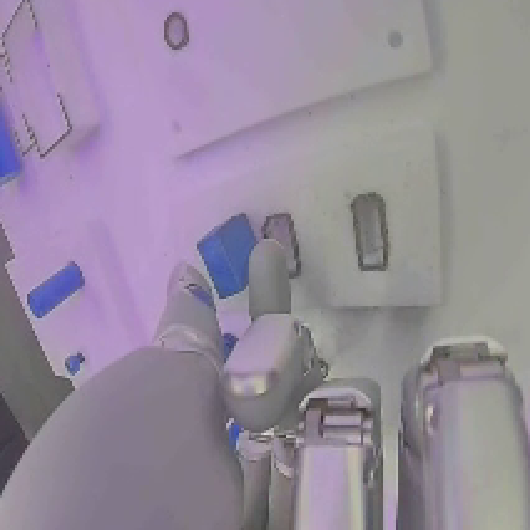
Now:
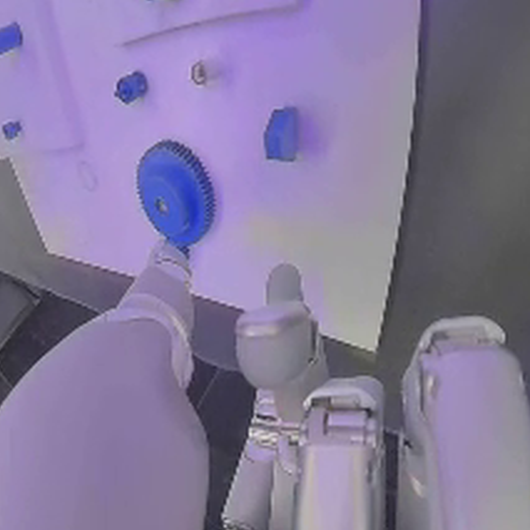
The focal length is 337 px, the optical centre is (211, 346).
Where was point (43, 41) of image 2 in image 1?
[109, 288]
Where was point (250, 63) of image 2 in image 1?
[373, 350]
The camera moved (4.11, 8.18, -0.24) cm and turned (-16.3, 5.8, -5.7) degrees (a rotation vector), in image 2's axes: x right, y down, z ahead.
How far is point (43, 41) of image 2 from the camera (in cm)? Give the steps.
Match in image 1: (109, 288)
Lens distortion: too large to triangulate
Depth ≈ 18.7 cm
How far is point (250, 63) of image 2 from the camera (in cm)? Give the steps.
Match in image 1: (373, 350)
Lens distortion: too large to triangulate
Depth ≈ 14.9 cm
